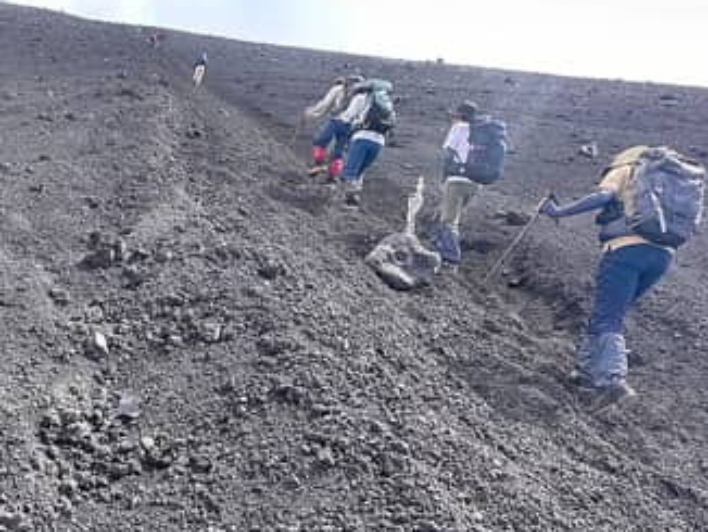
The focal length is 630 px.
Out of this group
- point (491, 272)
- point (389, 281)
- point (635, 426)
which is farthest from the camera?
point (491, 272)

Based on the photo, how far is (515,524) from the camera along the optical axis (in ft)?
12.4

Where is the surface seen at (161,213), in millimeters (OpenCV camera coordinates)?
(-2317, -622, 7486)

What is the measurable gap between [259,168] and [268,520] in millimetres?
8773

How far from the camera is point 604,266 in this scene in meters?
7.35

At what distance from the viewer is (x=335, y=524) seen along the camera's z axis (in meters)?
3.35

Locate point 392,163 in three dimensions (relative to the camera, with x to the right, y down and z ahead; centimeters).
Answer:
(69, -213, 1484)

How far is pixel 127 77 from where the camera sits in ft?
58.9

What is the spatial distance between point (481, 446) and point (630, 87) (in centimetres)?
3016

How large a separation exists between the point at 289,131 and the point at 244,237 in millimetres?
9537

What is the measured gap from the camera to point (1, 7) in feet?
100

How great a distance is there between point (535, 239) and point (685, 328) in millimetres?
2769

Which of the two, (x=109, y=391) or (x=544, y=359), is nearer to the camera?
(x=109, y=391)

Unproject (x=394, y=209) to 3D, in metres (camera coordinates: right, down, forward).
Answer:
(0.59, -0.89, 11.40)

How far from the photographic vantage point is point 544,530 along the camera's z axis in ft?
12.5

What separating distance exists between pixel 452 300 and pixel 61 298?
4.45m

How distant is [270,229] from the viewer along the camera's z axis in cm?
810

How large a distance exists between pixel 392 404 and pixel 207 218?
3.95m

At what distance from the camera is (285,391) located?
437 centimetres

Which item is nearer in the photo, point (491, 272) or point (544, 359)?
point (544, 359)

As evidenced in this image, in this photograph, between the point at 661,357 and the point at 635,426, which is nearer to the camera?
the point at 635,426

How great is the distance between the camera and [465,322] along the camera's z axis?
7.22m

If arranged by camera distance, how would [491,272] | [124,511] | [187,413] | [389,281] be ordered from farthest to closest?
[491,272] → [389,281] → [187,413] → [124,511]
